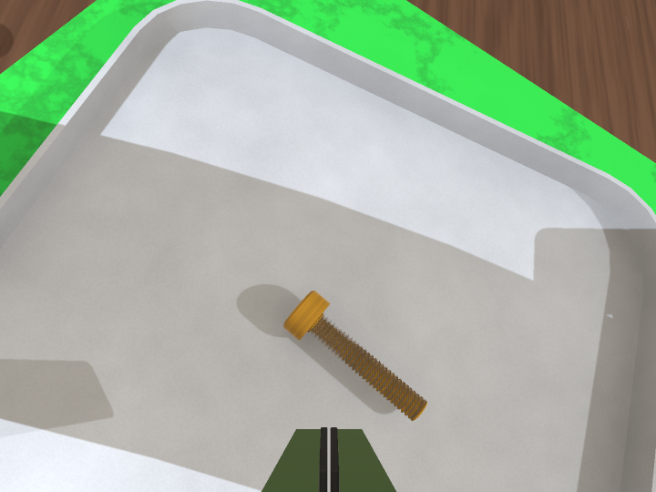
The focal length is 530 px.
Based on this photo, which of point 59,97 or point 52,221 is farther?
point 59,97

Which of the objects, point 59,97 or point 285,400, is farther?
point 59,97

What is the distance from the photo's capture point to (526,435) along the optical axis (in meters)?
0.22

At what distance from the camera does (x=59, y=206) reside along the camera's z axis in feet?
0.70

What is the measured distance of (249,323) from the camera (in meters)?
0.21

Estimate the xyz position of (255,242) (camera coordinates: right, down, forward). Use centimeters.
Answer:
(-3.1, -0.1, 22.6)

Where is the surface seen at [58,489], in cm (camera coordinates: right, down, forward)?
(-9.0, 8.1, 17.8)

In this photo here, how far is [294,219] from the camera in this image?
23.5 centimetres

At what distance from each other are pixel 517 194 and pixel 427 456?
0.14 m

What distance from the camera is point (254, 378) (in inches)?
8.08

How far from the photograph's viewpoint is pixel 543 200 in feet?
0.88

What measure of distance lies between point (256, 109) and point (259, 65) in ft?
0.09

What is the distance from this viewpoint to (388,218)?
24.5 cm

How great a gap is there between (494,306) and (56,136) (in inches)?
7.72

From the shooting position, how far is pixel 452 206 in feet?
0.84

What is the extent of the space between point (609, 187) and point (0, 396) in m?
0.28

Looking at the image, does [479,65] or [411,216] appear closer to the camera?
[411,216]
